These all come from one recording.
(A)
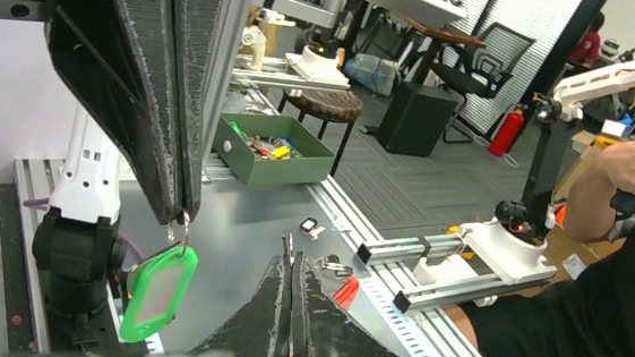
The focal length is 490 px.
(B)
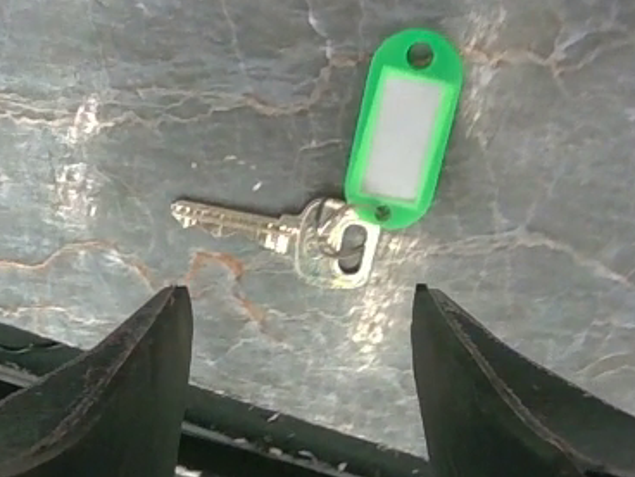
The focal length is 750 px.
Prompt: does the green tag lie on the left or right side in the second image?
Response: right

